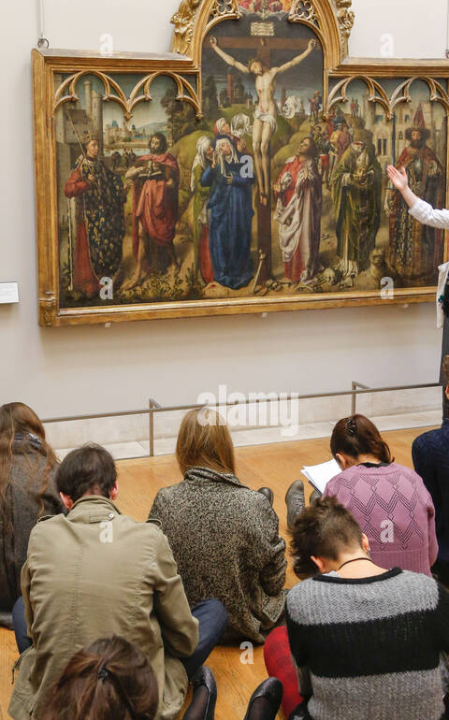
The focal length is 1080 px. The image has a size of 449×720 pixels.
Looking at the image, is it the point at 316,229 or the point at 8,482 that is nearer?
the point at 8,482

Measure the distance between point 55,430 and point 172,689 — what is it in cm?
514

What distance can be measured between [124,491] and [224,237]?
2.71 metres

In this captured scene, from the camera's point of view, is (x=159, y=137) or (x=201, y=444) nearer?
(x=201, y=444)

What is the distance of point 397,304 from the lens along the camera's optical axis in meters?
11.1

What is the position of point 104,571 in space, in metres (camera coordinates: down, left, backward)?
(0.87, 0.50, -4.43)

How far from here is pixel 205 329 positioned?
10.3 m

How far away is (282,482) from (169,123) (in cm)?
332

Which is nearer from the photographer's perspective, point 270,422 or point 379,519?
point 379,519

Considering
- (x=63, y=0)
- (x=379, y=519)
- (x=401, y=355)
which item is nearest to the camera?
(x=379, y=519)

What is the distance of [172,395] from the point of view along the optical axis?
10.3 metres

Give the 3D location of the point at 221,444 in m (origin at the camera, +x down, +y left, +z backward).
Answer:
(0.45, 0.02, -5.77)

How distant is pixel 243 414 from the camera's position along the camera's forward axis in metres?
10.6

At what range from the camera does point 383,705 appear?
4101mm

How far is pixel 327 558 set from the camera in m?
4.30

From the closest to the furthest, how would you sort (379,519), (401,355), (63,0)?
(379,519) → (63,0) → (401,355)

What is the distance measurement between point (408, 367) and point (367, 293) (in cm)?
98

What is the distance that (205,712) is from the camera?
4.90 meters

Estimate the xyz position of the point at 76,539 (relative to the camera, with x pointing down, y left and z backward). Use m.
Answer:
(0.75, 0.62, -4.50)

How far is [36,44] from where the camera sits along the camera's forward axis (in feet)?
30.6

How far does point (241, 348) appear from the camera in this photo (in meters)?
10.5

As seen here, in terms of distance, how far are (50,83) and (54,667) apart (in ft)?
19.8

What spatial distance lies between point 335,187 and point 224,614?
19.5 feet
